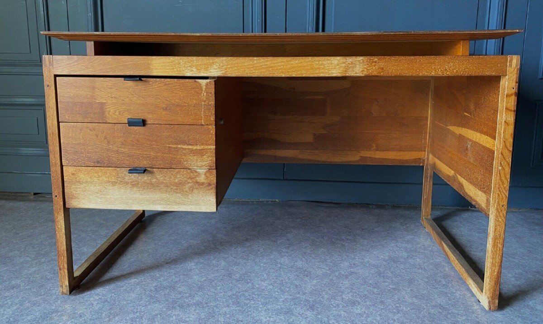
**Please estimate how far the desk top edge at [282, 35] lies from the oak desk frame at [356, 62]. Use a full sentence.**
A straight line from the desk top edge at [282, 35] to the oak desk frame at [356, 62] would be 0.21 meters long.

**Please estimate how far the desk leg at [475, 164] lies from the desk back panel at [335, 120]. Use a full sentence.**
A straight line from the desk leg at [475, 164] to the desk back panel at [335, 120] would be 0.65 meters long.

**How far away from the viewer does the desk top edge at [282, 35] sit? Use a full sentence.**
In camera coordinates, the desk top edge at [282, 35] has a depth of 1.79 meters.

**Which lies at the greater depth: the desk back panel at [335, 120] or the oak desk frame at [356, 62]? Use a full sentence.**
Of the pair the desk back panel at [335, 120] and the oak desk frame at [356, 62], the one farther out is the desk back panel.

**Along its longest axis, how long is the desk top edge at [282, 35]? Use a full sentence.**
The estimated length of the desk top edge at [282, 35] is 1.32 meters.

